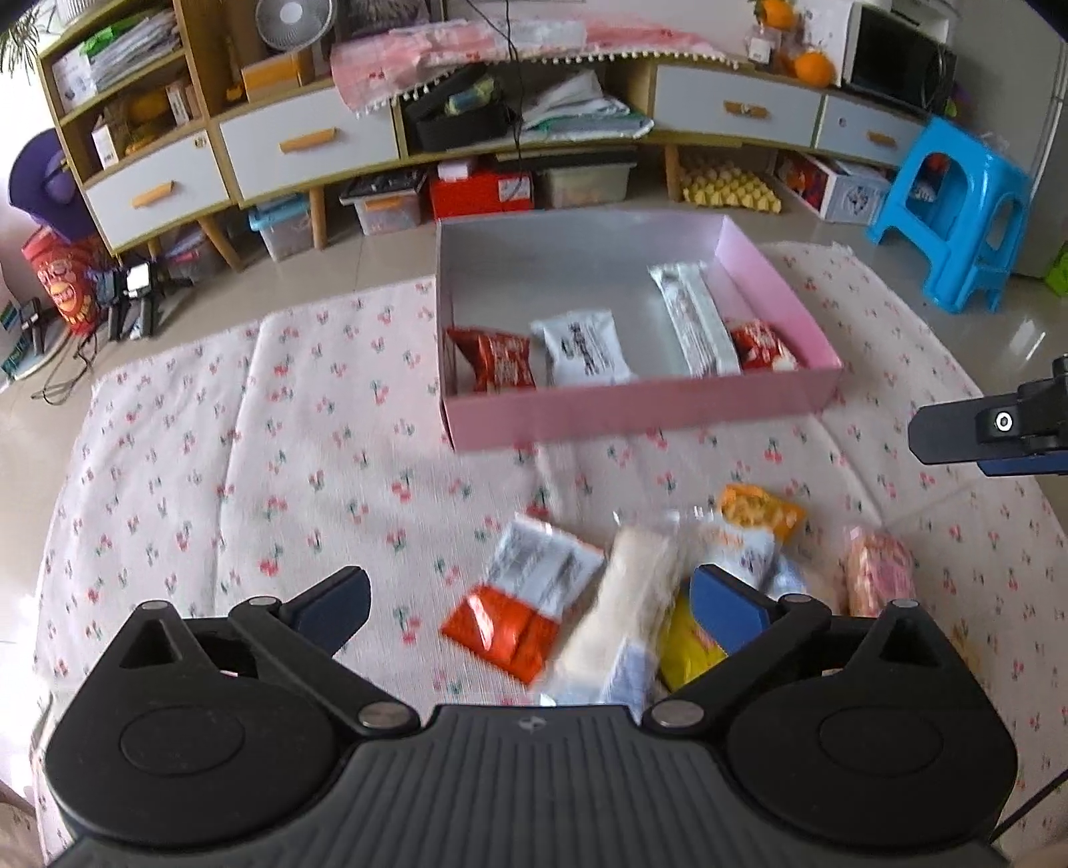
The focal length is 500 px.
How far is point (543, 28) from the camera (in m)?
0.737
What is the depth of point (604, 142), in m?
0.920
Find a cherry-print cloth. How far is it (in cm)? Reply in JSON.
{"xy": [234, 468], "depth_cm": 28.1}
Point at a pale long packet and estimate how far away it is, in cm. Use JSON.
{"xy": [628, 601], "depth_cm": 20.5}
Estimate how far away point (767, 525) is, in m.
0.229
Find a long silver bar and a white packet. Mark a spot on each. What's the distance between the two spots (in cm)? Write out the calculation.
Long silver bar: at (695, 318), depth ≈ 31.0 cm
White packet: at (588, 348), depth ≈ 30.1 cm
Offset in the image plane ≈ 7.8 cm
Depth offset = 31.0 - 30.1 = 0.9 cm
Total distance = √(offset in the image plane² + depth offset²) = √(7.8² + 0.9²) = 7.9 cm
